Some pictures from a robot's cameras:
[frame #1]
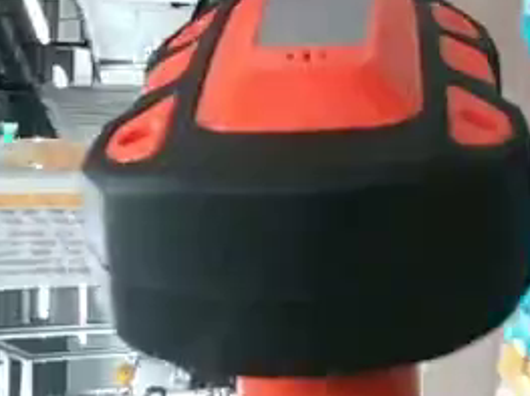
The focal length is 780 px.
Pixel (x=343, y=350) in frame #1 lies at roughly 86 millimetres from the camera.
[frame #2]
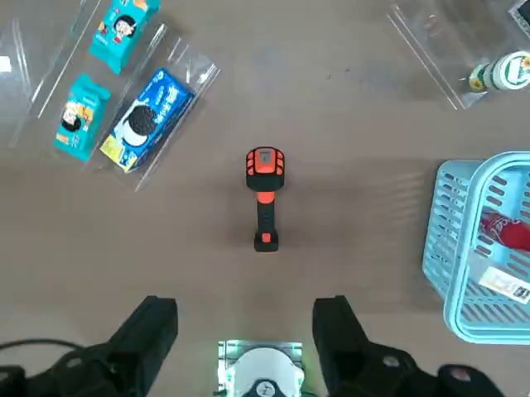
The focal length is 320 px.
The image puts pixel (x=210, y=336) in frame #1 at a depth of 88 millimetres.
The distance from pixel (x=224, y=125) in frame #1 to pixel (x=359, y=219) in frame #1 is 21 millimetres.
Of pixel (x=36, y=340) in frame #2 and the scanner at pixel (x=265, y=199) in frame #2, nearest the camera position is the scanner at pixel (x=265, y=199) in frame #2.
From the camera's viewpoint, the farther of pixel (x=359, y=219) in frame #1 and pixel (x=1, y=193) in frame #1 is pixel (x=1, y=193) in frame #1.
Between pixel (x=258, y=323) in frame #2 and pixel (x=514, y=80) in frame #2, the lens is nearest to pixel (x=514, y=80) in frame #2.
